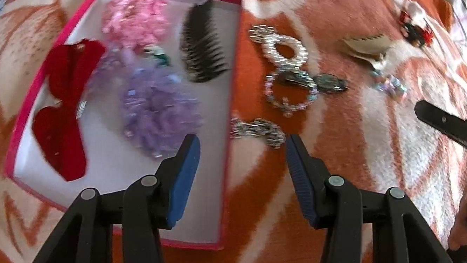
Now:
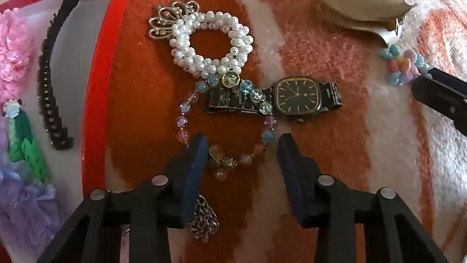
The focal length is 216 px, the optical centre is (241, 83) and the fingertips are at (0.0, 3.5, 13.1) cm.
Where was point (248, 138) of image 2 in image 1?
[301, 98]
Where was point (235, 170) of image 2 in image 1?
[296, 111]
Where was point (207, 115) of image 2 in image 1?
[281, 84]
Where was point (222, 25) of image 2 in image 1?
[290, 43]
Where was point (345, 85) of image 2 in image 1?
[349, 83]
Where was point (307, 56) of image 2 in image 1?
[331, 67]
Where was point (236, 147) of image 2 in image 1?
[295, 101]
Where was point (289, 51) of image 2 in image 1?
[323, 63]
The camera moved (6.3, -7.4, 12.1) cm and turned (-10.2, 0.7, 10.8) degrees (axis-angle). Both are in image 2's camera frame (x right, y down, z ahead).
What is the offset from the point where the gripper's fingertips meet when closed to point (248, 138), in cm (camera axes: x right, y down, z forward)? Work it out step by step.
Same point in image 1: (301, 98)
Lens distortion: small
With the camera's turn undone = (301, 98) rotated by (10.2, -0.7, -10.8) degrees = (297, 48)
Disparity in y = 48 - 138 = -90 px
Pixels from centre = 48 - 83 = -35 px
Depth = (focal length × move down - pixels from centre × move ahead) / disparity = (216 × (-7.4) - (-35) × 12.1) / (-90) = (-1598.4 - (-423.5)) / (-90) = -1174.9 / (-90) = 13.1 cm
Right of the camera = (x - centre x) × depth / focal length = (248 - 241) × 13.1 / 216 = 0.4 cm
Down from the camera = (y - centre y) × depth / focal length = (138 - 83) × 13.1 / 216 = 3.3 cm
Offset = (right, down, depth) - fingertips = (0.4, 3.3, 13.1) - (0.0, 3.5, 13.1) = (0.4, -0.2, 0.0) cm
Between the fingers? yes
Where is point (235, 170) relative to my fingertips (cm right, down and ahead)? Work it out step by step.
Same point in image 1: (296, 111)
Lens distortion: small
With the camera's turn undone = (296, 111) rotated by (10.2, -0.7, -10.8) degrees = (294, 62)
Disparity in y = 62 - 170 = -108 px
Pixels from centre = 62 - 83 = -21 px
Depth = (focal length × move down - pixels from centre × move ahead) / disparity = (216 × (-7.4) - (-21) × 12.1) / (-108) = (-1598.4 - (-254.1)) / (-108) = -1344.3 / (-108) = 12.4 cm
Right of the camera ≈ -0.4 cm
Down from the camera ≈ 5.3 cm
Offset = (right, down, depth) - fingertips = (-0.4, 5.3, 12.4) - (0.0, 3.5, 13.1) = (-0.4, 1.8, -0.7) cm
Between the fingers? maybe
